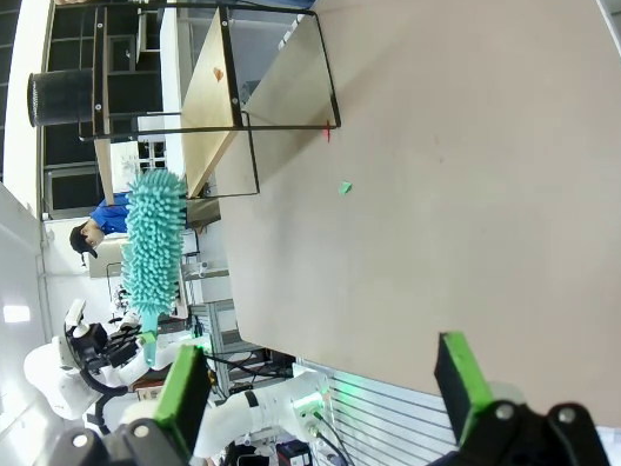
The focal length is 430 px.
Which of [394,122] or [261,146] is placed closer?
[394,122]

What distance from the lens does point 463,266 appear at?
0.416 metres

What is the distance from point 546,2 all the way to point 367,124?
0.973 feet

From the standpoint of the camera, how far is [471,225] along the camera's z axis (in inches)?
15.75

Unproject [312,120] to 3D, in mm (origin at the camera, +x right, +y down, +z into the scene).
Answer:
(3, -186, 684)

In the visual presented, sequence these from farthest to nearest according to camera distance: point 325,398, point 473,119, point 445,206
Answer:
point 325,398 → point 445,206 → point 473,119

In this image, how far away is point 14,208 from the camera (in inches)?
157.89

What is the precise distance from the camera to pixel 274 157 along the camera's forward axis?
0.850m

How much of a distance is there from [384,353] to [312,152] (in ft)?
1.129

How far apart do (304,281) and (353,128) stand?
32.6cm

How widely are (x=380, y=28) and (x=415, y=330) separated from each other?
0.379m

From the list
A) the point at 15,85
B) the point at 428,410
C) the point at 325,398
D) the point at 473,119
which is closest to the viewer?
the point at 473,119

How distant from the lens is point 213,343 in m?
2.397

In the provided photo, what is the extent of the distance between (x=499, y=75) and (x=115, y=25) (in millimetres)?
5308

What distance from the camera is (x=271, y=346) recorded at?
1014 mm

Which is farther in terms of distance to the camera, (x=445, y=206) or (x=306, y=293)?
(x=306, y=293)

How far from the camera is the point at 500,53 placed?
333 mm

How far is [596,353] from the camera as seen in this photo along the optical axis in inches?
10.90

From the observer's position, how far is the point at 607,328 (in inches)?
10.55

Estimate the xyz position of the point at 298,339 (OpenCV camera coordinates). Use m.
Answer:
(-0.025, 0.218, 0.844)

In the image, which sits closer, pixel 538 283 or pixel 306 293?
pixel 538 283

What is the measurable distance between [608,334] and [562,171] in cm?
13.6

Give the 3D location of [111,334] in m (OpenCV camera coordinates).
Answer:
(-0.417, 0.215, 0.801)
